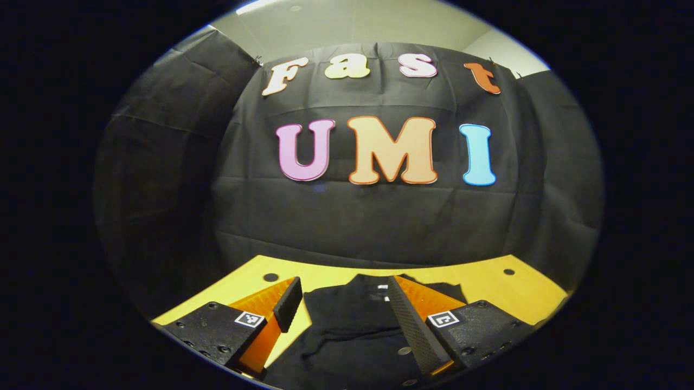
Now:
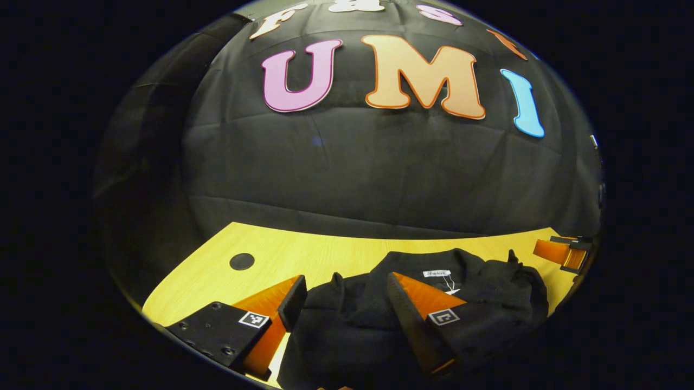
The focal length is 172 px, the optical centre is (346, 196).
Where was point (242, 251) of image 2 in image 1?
[270, 272]
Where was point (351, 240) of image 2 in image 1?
[338, 269]
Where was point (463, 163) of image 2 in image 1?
[419, 217]
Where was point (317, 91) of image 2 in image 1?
[318, 167]
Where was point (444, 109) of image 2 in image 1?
[403, 180]
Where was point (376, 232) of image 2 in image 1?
[358, 265]
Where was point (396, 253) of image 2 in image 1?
[362, 276]
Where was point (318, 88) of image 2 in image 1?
[319, 165]
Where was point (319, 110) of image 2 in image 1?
[319, 180]
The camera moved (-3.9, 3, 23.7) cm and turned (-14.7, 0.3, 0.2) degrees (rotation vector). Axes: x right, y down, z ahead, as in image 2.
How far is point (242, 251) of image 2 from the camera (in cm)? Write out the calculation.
In image 1: (270, 272)
Lens distortion: too large to triangulate
Depth by eye ≈ 27.4 cm
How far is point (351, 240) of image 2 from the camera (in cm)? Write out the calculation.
In image 1: (338, 269)
Lens distortion: too large to triangulate
Depth by eye ≈ 34.8 cm
